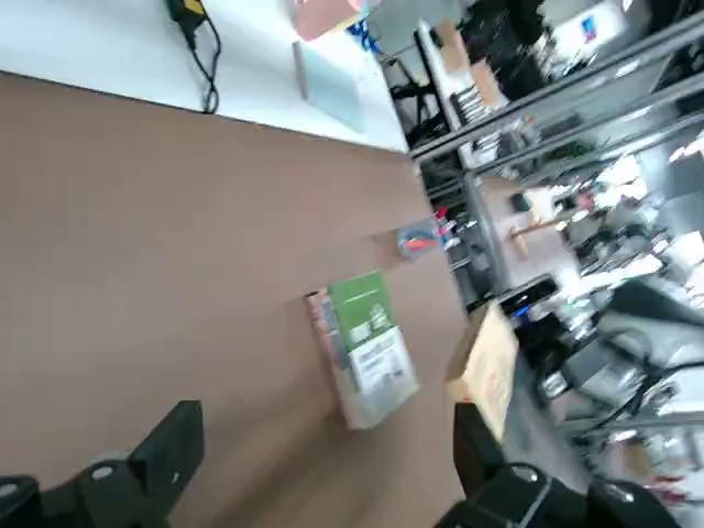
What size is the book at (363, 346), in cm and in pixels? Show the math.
True span ≈ 24.0 cm
Opposite edges: (342, 280), (386, 416)
Span in pixels = √((386 − 342)² + (416 − 280)²) = 143 px
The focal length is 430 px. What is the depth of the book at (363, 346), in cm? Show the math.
Distance from the camera = focal length × true span ÷ span in pixels = 430 × 24.0 ÷ 143 = 72.2 cm
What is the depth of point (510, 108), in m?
1.117
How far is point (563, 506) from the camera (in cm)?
9.2
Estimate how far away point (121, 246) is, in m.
0.467
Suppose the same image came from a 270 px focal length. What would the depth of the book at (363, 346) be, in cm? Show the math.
Distance from the camera = focal length × true span ÷ span in pixels = 270 × 24.0 ÷ 143 = 45.3 cm
